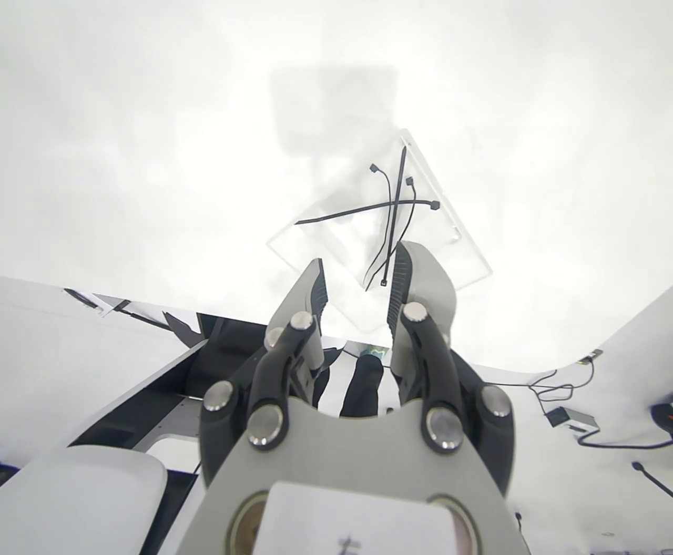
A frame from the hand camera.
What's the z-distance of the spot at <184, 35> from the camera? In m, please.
0.117 m.
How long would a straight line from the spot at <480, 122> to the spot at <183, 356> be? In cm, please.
72.4 cm.
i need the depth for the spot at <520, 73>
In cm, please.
11.6 cm.
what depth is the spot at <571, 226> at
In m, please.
0.157 m.
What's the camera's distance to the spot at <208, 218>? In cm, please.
17.2 cm.
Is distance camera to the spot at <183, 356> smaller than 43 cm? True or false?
False.
